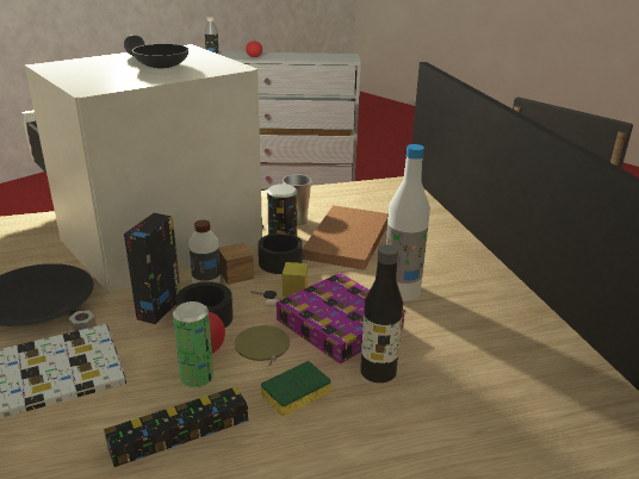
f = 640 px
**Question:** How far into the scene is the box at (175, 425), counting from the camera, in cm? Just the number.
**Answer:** 89.9

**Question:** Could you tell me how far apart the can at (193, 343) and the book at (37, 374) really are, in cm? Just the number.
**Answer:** 26.8

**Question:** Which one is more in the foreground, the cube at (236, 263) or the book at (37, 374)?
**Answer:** book

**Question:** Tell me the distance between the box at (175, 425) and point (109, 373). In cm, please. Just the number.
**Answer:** 19.3

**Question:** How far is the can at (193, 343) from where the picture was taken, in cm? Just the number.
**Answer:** 97.6

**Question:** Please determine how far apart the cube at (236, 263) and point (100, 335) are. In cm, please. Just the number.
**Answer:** 29.4

